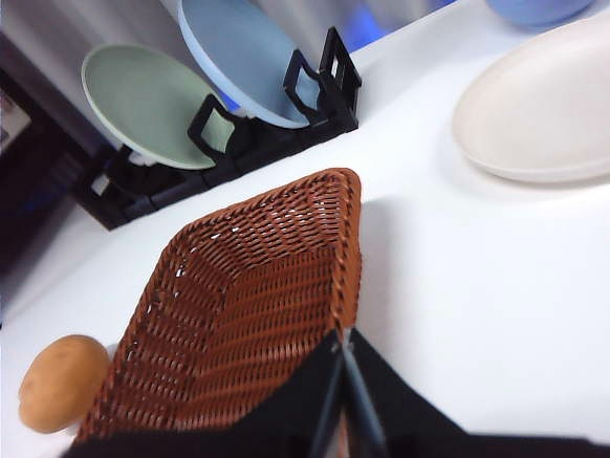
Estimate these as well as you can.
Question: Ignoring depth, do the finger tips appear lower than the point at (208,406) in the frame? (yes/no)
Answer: no

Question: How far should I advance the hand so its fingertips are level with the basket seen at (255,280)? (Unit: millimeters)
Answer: approx. 280 mm

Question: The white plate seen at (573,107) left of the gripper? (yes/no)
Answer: no

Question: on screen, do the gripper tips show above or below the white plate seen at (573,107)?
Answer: below

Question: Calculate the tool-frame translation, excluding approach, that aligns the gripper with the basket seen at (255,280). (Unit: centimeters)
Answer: left 8 cm, then down 11 cm

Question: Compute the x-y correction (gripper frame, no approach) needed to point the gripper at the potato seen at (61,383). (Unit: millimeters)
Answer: left 229 mm, then down 168 mm

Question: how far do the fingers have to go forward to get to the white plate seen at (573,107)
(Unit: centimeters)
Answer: approx. 30 cm

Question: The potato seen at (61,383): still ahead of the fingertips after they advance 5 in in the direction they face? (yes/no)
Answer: yes

